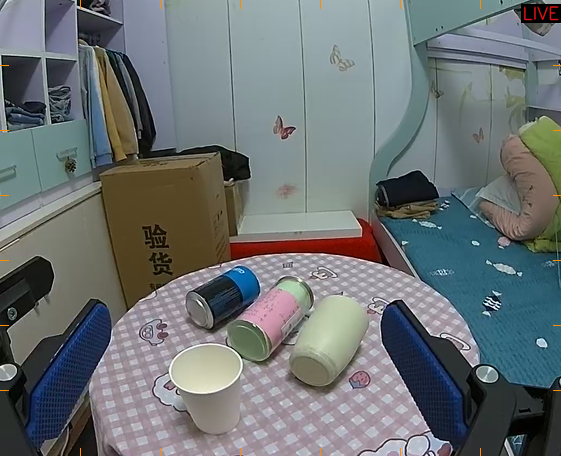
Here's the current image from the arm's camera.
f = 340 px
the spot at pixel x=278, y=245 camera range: 1.63 m.
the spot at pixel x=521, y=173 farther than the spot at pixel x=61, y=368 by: 1.22 m.
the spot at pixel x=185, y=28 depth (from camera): 1.59 m.
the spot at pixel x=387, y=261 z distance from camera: 1.58 m.
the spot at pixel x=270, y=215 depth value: 1.95 m.
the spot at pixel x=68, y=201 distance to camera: 1.05 m.
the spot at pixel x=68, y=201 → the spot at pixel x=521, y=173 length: 1.94 m.
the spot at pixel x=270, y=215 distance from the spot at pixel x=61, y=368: 1.88 m.
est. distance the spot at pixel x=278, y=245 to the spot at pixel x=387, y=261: 0.54 m.
